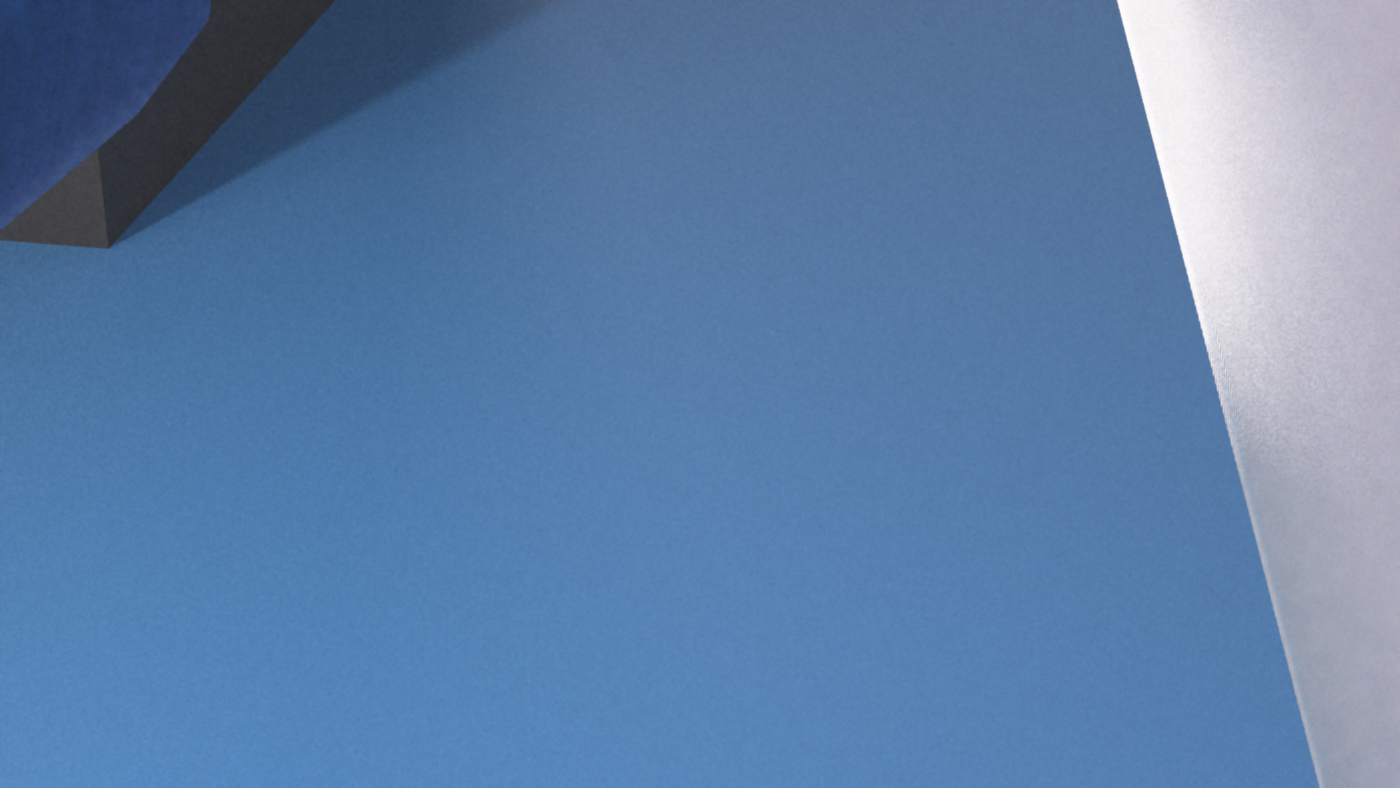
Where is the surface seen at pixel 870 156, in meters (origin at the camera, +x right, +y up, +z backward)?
(0.069, 0.097, -1.250)

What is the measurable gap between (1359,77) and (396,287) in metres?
0.794

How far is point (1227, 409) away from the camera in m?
0.423

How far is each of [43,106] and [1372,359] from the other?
0.553 ft

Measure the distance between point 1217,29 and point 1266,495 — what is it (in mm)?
70

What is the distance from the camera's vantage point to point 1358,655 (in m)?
0.415

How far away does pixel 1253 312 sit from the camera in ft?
1.312

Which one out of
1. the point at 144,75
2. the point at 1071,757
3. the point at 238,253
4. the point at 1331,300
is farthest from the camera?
the point at 238,253

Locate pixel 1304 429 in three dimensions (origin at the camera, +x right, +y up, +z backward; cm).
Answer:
(7.9, -0.5, -40.2)

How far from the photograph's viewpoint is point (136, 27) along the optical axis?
1.172 ft

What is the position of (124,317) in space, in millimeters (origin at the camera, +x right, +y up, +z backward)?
(-211, 28, -1125)

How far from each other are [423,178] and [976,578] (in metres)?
0.373

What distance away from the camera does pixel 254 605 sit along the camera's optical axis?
0.944 m

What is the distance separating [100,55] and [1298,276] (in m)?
0.152

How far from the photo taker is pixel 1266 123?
383mm

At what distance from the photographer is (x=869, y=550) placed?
969 mm

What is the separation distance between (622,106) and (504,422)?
0.287m

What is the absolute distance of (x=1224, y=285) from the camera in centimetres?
40.3

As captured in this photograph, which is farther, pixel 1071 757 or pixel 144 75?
pixel 1071 757

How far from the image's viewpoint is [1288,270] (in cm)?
39.2

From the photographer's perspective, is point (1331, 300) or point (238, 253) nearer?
point (1331, 300)

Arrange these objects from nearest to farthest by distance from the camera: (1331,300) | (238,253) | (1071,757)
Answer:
(1331,300)
(1071,757)
(238,253)
